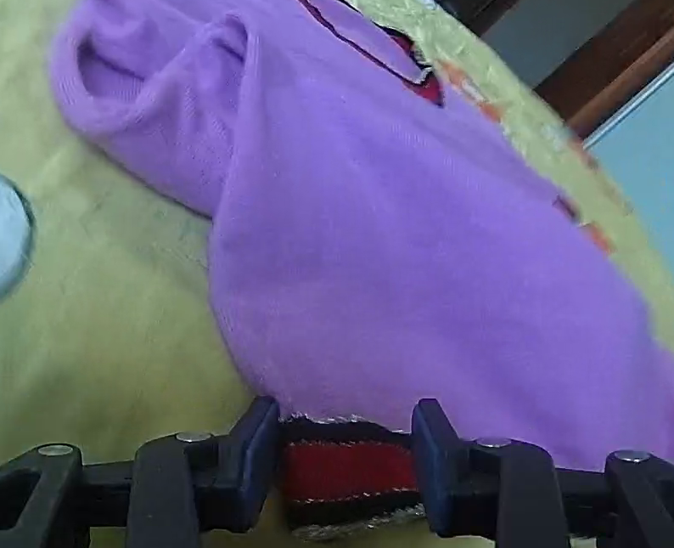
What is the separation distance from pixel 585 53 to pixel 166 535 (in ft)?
10.328

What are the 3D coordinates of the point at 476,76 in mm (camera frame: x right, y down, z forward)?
(166, -235, 719)

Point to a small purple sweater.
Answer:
(362, 207)

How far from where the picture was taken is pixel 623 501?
0.081m

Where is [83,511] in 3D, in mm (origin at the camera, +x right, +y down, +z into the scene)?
(-40, 37, 89)

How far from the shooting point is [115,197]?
0.557 ft

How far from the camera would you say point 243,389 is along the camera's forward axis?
164 millimetres

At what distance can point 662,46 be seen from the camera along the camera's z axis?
1556mm

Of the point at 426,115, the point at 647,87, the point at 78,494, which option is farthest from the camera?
the point at 647,87

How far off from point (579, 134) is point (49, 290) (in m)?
1.830

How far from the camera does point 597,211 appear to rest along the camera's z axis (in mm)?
717

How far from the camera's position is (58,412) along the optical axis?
13.0 centimetres

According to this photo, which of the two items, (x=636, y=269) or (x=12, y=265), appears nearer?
(x=12, y=265)

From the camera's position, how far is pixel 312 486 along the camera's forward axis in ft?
0.482

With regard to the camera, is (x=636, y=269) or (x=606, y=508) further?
(x=636, y=269)

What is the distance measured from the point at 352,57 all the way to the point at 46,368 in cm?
29.3

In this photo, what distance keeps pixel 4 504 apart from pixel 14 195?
3.41 inches

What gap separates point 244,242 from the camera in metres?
0.181
